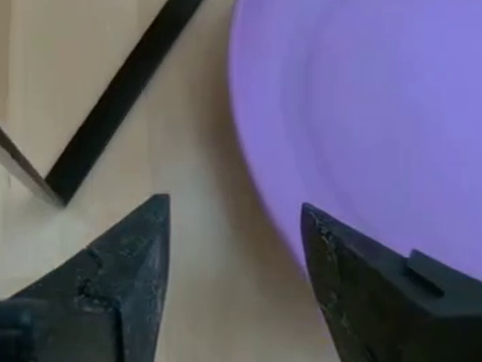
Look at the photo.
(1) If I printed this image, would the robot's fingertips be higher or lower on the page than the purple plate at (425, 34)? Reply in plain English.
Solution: The robot's fingertips are lower in the image.
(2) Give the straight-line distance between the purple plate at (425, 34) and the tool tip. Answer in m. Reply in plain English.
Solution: The separation between the fingertips and the purple plate measures 0.113 m.
